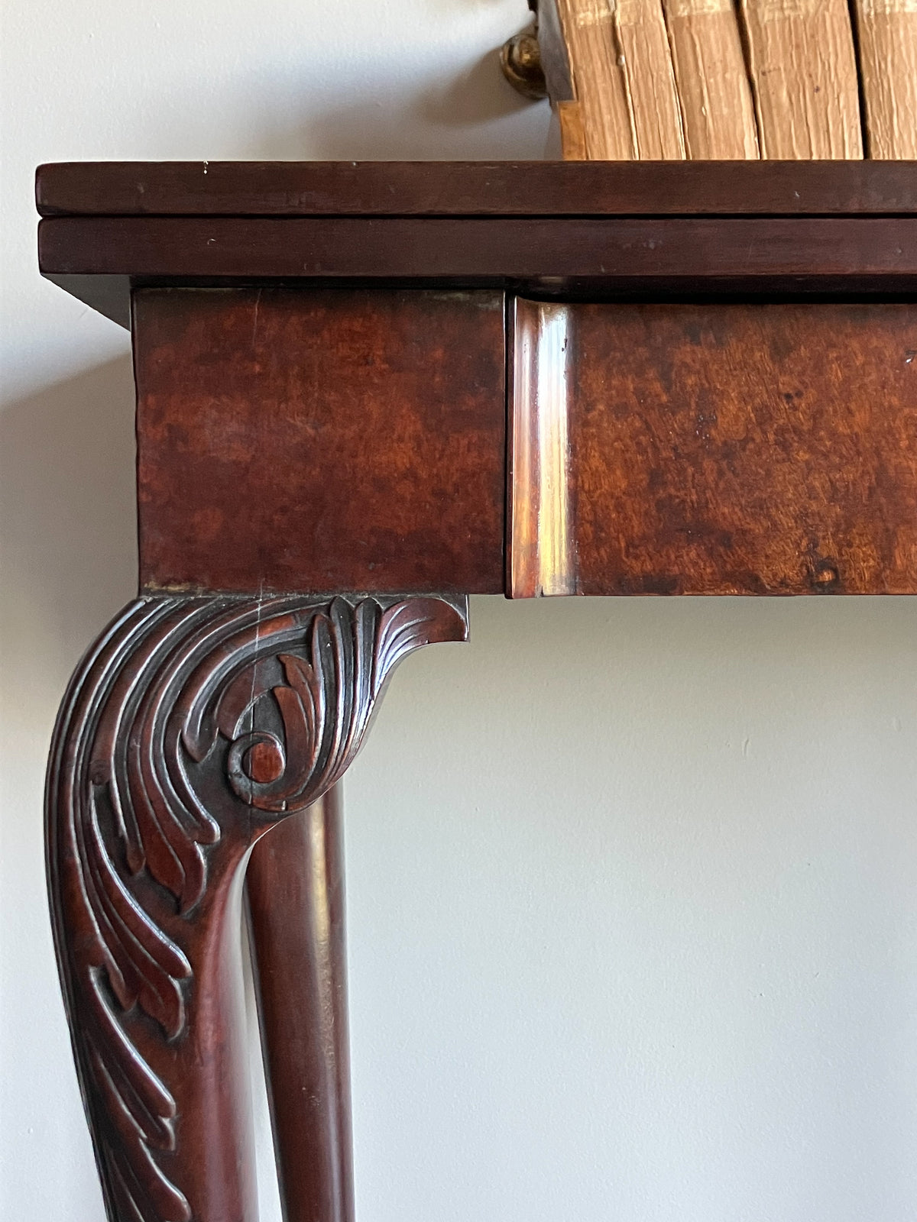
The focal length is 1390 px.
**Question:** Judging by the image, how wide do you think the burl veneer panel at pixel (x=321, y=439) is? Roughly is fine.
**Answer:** 10 cm, roughly.

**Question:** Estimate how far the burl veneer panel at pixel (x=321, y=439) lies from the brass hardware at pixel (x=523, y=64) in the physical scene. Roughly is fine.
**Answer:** I get 23 cm.

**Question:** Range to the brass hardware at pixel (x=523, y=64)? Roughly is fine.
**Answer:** The brass hardware at pixel (x=523, y=64) sits about 54 cm away.

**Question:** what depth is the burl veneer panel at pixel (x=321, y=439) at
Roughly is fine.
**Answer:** Roughly 39 cm from the viewpoint.

